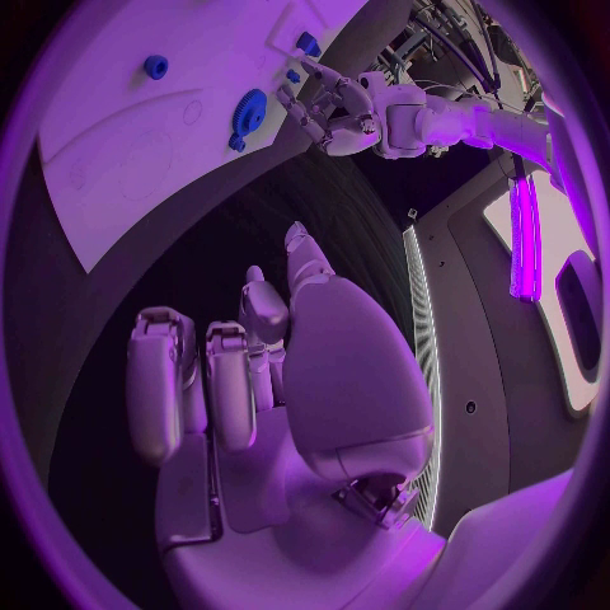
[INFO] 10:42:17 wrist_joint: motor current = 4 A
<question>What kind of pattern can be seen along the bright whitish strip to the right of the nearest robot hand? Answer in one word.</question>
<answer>Striped</answer>
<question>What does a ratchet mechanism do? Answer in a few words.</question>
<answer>Allows motion in only one direction</answer>
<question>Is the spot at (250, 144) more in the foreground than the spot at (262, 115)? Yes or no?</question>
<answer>No</answer>
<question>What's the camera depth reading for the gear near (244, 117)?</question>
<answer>The camera is separated from the gear near (244, 117) by 0.176 meters.</answer>
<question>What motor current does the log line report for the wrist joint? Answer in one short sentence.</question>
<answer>The log reports a motor current of 4 A.</answer>
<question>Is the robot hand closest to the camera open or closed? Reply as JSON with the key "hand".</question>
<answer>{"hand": "open"}</answer>
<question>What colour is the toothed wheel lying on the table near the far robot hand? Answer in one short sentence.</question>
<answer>The toothed wheel is blue.</answer>
